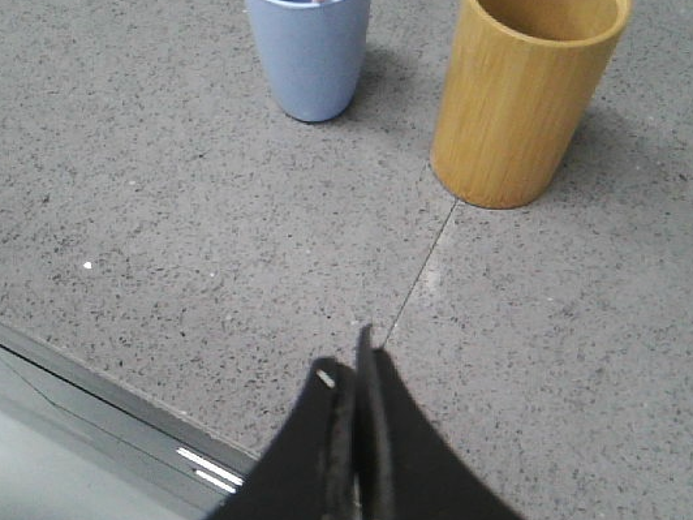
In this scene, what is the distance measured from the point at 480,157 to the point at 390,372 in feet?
0.916

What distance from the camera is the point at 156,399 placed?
13.23 inches

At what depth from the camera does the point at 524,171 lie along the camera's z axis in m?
0.370

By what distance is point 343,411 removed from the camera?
0.305 feet

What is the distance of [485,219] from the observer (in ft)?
1.310

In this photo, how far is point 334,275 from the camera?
378mm

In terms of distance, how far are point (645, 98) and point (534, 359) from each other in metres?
0.226

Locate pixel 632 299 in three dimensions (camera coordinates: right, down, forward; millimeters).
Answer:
(164, 22, 373)

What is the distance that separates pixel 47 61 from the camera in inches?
18.39

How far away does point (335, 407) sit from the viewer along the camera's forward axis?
0.094 metres

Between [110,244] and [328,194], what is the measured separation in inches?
5.38

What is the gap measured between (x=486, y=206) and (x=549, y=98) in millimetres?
96

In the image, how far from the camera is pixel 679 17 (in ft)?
1.649

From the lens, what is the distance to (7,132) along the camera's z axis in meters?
0.431

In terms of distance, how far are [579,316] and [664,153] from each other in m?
0.146

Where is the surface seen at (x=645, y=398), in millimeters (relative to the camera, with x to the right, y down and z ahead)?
(156, 72, 342)

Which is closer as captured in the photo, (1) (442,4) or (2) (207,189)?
(2) (207,189)

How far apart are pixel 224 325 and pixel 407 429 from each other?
28.3 centimetres

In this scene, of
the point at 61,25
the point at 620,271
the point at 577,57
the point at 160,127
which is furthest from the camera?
the point at 61,25

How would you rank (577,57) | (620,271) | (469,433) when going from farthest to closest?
(620,271) → (469,433) → (577,57)

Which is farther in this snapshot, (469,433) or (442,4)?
(442,4)

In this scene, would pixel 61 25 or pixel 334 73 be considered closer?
pixel 334 73

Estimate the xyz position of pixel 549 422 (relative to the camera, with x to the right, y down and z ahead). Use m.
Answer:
(0.103, 0.083, 0.335)
